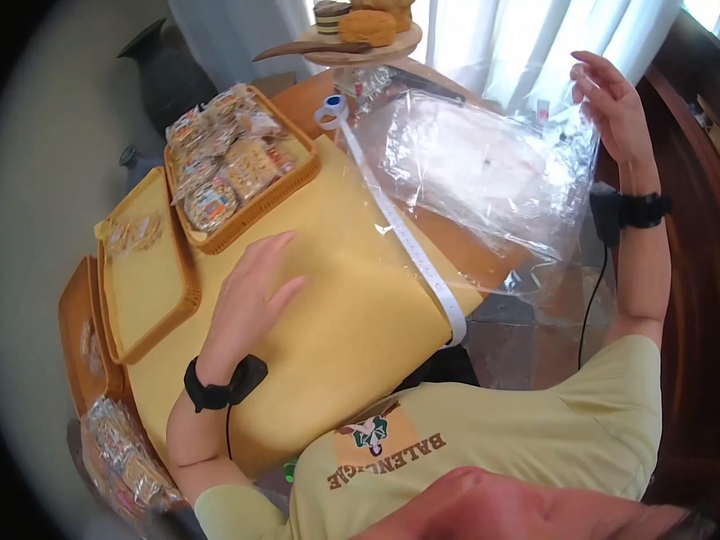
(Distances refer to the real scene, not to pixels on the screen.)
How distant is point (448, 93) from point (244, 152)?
0.397 metres

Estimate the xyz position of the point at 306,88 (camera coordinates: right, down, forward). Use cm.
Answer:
(-13.2, -40.6, 51.8)

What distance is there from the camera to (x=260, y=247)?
0.260 metres

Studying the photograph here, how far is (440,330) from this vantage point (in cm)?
33.2

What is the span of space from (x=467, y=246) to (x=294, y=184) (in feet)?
0.905

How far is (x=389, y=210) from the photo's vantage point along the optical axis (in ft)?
1.271

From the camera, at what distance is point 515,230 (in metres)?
0.349

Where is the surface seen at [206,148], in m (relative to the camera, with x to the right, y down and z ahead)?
(-0.283, -0.213, 0.406)

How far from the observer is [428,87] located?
453mm

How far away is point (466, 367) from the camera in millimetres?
516

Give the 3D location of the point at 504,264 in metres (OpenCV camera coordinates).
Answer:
(0.202, -0.007, 0.349)

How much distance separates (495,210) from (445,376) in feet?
1.008

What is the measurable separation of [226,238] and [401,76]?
468 millimetres

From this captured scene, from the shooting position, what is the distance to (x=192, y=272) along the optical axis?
38.4 centimetres

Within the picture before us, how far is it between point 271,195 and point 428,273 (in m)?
0.253

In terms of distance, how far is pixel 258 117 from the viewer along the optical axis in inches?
16.49

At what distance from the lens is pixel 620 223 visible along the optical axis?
18.7 centimetres
